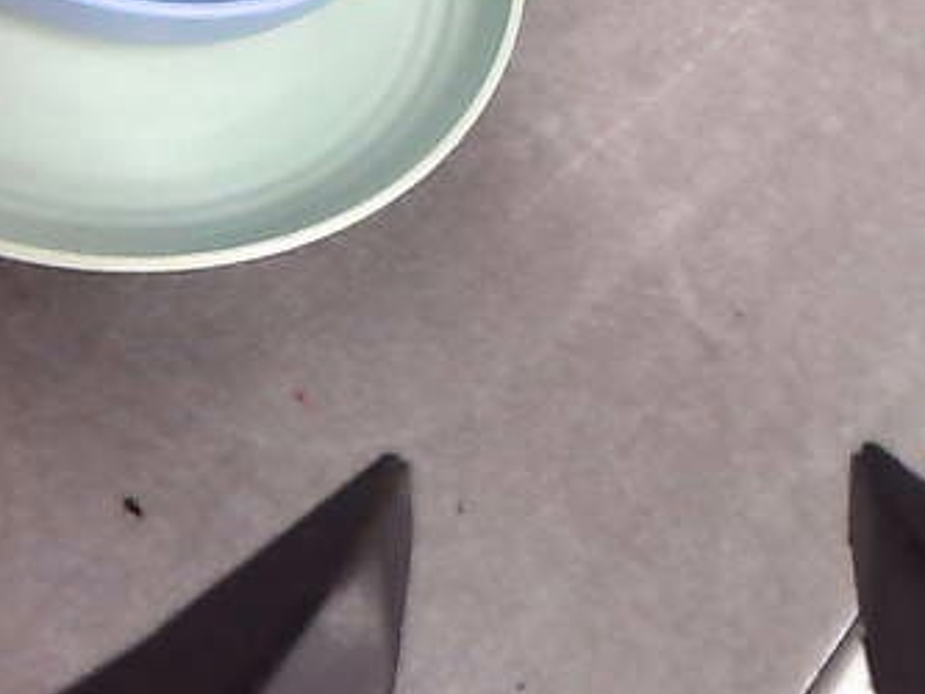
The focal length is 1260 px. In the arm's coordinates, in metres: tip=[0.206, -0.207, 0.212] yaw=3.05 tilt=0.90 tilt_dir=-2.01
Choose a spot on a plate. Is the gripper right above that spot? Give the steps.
Plate: at (6, 134)
Where the gripper would land: (306, 679)
Gap right in the image ≈ -0.082 m
Gap up in the image ≈ 0.108 m
Image right, in the arm's axes = (cos(yaw), sin(yaw)) = (cos(3.05), sin(3.05)) = (-0.996, 0.091)
Image up, in the arm's axes = (-sin(yaw), cos(yaw)) = (-0.091, -0.996)
Move = gap right × image right + gap up × image up = -0.082 × (-0.996, 0.091) + 0.108 × (-0.091, -0.996) = (0.072, -0.115) m
New position = tip + move = (0.206, -0.207) + (0.072, -0.115) = (0.278, -0.322) m
Length of the move = √(0.072² + (-0.115)²) = 0.136 m
Lined up (within 0.02 m)? 0.136 ≥ 0.02, so no
